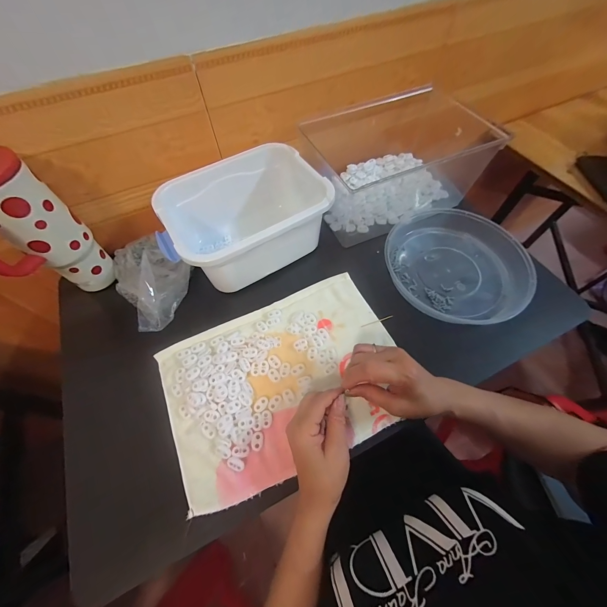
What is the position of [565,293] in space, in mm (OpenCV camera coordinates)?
(422, -16, 433)

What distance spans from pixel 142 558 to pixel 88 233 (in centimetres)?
48.3

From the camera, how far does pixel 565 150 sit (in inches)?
26.87

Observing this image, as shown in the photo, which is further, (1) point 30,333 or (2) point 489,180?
(2) point 489,180

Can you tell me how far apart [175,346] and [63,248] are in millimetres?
211

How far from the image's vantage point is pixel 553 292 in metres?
0.43

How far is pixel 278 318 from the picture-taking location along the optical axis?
0.44 meters

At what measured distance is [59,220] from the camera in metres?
0.38

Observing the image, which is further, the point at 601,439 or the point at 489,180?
the point at 489,180

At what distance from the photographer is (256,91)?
1.408 feet

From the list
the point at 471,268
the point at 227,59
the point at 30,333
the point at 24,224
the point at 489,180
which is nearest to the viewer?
the point at 24,224

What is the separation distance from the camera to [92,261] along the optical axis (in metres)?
0.45

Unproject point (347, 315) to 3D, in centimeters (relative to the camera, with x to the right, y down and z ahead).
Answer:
(7.2, 1.9, 43.7)

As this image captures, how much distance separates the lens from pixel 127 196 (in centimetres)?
50.3

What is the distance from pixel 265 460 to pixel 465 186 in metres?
0.63

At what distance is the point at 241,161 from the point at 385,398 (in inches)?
17.84

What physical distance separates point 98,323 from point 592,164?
1114mm

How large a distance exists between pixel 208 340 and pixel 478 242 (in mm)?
519

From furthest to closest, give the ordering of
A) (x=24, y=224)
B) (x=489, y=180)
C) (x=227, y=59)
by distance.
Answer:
1. (x=489, y=180)
2. (x=227, y=59)
3. (x=24, y=224)

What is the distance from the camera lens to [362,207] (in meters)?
0.54

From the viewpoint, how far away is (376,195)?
55.2 centimetres

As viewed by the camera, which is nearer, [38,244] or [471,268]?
[38,244]

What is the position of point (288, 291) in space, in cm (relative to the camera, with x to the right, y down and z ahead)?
(-3.1, -2.5, 55.0)
